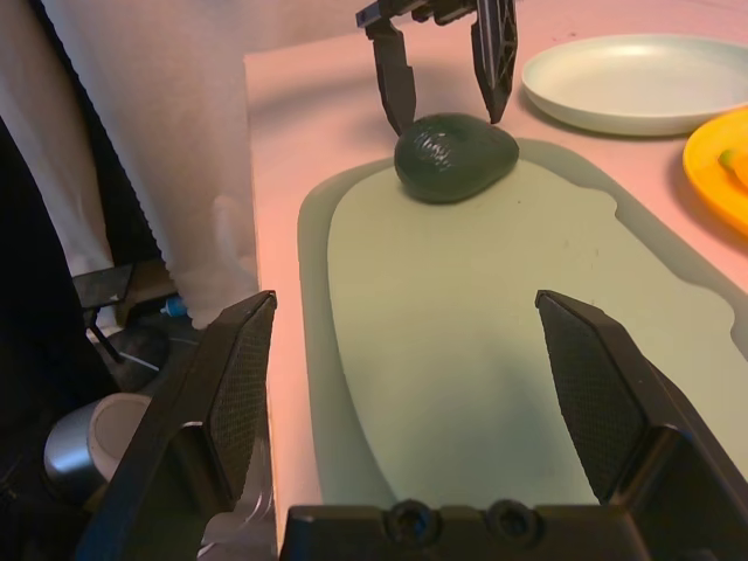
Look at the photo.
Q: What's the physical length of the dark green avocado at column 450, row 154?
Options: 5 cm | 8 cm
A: 8 cm
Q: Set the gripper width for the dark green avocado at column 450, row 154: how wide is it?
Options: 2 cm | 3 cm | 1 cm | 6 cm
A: 6 cm
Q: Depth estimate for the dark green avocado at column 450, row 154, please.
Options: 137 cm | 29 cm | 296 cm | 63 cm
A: 29 cm
